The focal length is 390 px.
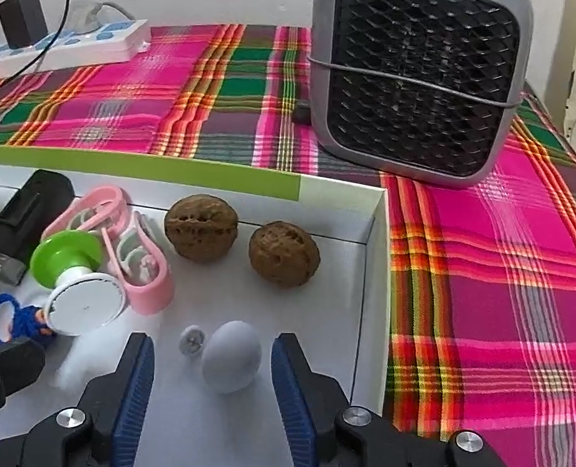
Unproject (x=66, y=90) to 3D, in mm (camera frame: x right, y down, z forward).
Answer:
(-194, -134, 290)

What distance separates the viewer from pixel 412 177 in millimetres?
215

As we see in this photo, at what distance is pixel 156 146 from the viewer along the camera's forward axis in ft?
0.756

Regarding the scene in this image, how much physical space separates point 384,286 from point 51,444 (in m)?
0.110

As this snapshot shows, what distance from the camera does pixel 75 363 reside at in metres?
0.130

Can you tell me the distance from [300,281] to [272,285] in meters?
0.017

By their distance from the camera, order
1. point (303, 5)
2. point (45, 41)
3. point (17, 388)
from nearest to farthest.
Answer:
point (17, 388)
point (45, 41)
point (303, 5)

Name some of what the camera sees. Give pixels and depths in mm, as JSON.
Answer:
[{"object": "small white disc", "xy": [192, 342], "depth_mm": 138}, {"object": "pale egg", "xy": [230, 357], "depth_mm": 119}]

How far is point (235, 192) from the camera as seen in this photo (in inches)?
6.82

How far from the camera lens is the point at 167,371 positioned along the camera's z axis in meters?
0.134

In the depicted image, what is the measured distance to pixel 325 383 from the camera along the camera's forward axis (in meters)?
0.094

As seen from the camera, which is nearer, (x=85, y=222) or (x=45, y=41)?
(x=85, y=222)

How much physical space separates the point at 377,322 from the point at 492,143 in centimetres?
12.4

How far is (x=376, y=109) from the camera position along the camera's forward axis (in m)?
0.188

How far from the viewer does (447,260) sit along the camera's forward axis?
0.593 ft

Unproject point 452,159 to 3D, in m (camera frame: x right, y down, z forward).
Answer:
(0.091, -0.040, 0.194)

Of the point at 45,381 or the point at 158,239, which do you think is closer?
the point at 45,381

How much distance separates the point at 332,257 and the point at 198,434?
0.315ft
